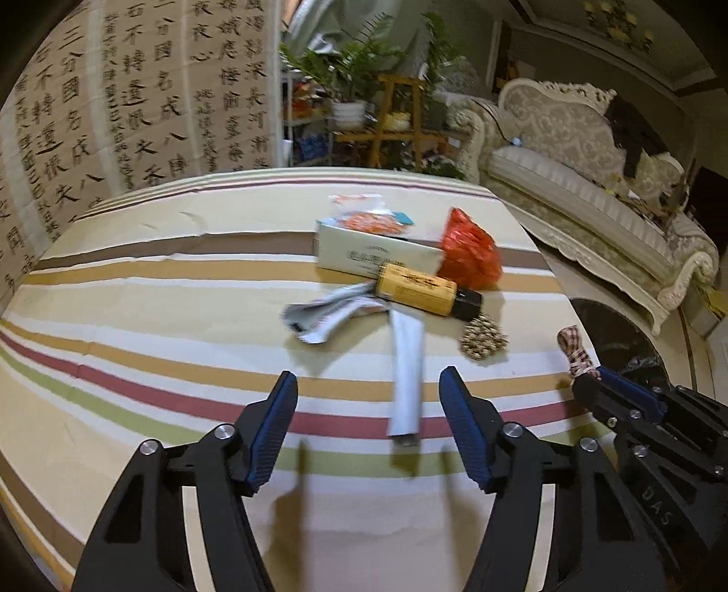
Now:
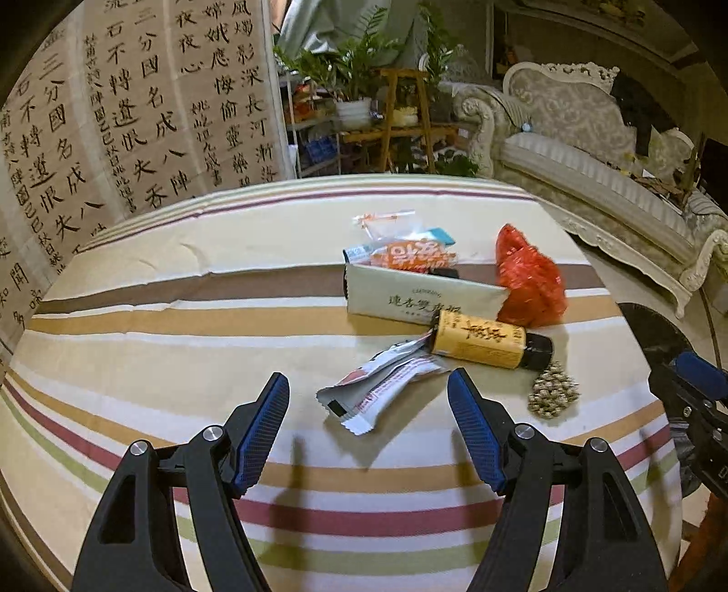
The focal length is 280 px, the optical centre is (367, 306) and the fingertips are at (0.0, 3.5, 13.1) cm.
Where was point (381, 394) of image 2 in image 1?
[332, 318]
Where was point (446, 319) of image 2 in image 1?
[389, 268]
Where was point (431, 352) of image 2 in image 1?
[376, 294]
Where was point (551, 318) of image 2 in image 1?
[485, 281]
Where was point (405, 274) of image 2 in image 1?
[361, 233]
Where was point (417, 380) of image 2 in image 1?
[363, 313]
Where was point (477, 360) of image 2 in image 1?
[415, 305]
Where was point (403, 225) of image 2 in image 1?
[369, 204]
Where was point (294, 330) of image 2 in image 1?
[271, 277]
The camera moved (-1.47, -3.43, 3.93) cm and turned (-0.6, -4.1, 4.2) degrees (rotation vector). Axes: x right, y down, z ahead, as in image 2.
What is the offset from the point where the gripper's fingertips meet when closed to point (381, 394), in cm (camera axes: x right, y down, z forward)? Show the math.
Same point in image 1: (332, 318)
Lens distortion: small
Corrected for the turn = (332, 318) rotated by (0.6, 4.1, -4.2) degrees = (353, 317)
Parallax in y = 317 - 394 = -77 px
Pixels from centre = 317 - 306 = 11 px
Depth = (focal length * move down - pixels from centre * move ahead) / parallax = (280 * (-3.43) - 11 * 3.93) / (-77) = (-960.4 - 43.23) / (-77) = -1003.63 / (-77) = 13.0 cm
Right of the camera: about 0.7 cm
Down from the camera: about 4.3 cm
From the fingertips = (right, down, depth) - fingertips = (0.7, 4.3, 13.0) - (0.0, 3.5, 13.1) = (0.7, 0.8, -0.1) cm
If I closed now, would that point be between the fingertips? yes
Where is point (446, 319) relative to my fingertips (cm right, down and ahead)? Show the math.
Same point in image 1: (389, 268)
Lens distortion: small
Corrected for the turn = (389, 268) rotated by (0.6, 4.1, -4.2) degrees = (406, 262)
Parallax in y = 262 - 319 = -57 px
Pixels from centre = 262 - 306 = -44 px
Depth = (focal length * move down - pixels from centre * move ahead) / parallax = (280 * (-3.43) - (-44) * 3.93) / (-57) = (-960.4 - (-172.92)) / (-57) = -787.48 / (-57) = 13.8 cm
Right of the camera = (x - centre x) * depth / focal length = (446 - 367) * 13.8 / 280 = 3.9 cm
Down from the camera = (y - centre y) * depth / focal length = (319 - 306) * 13.8 / 280 = 0.6 cm
From the fingertips = (right, down, depth) - fingertips = (3.9, 0.6, 13.8) - (0.0, 3.5, 13.1) = (3.9, -2.9, 0.7) cm
If I closed now, would that point be between the fingertips? no
